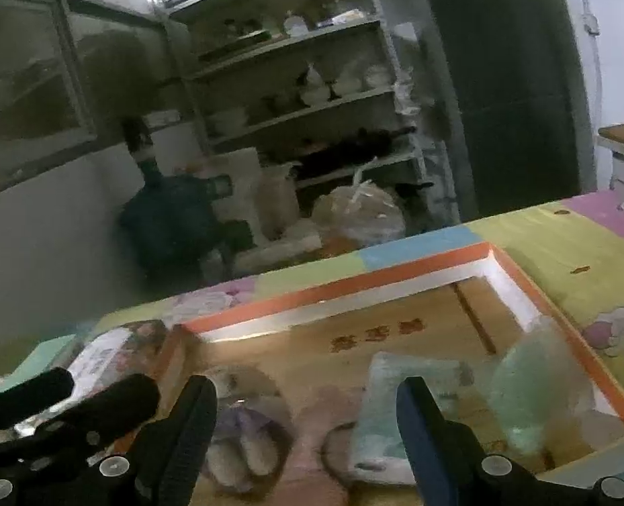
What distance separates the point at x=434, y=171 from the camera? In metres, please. 2.1
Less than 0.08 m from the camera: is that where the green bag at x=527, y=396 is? no
